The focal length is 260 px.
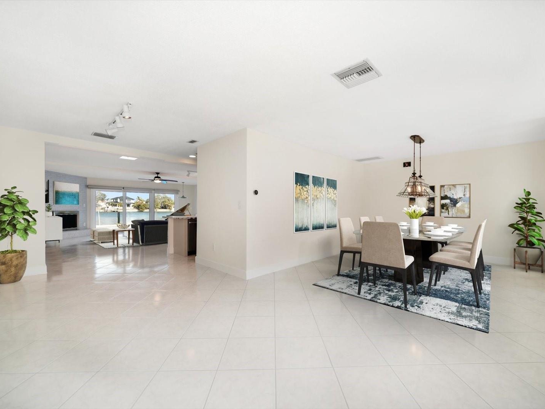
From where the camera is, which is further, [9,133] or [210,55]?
[9,133]

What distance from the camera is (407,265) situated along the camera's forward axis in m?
3.13

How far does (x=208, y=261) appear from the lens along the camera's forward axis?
16.5 ft

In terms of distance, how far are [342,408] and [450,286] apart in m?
3.08

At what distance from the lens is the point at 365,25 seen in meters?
1.79

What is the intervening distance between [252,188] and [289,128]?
1.14m

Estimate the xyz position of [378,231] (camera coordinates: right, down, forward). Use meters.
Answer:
(1.33, 0.34, 3.22)

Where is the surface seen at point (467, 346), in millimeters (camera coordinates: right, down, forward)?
(1633, 1187, 2124)

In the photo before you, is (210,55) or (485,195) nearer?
(210,55)

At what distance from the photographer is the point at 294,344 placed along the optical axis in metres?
2.21

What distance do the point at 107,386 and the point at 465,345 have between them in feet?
8.97

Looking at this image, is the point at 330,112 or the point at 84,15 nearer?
the point at 84,15

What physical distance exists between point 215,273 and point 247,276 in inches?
27.3

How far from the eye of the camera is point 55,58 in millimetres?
2290

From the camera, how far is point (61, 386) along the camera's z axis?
1.74 meters

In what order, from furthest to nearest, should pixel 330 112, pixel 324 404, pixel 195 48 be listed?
pixel 330 112 > pixel 195 48 > pixel 324 404

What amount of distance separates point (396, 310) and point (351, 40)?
2745 mm

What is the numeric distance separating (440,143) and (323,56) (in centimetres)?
397

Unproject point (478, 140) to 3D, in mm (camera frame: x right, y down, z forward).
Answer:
(3806, -1192, 4675)

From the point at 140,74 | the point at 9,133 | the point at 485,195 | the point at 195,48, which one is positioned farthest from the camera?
the point at 485,195

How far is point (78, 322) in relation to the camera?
2.69 meters

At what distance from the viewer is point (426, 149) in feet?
17.9

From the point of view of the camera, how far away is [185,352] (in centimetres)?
210
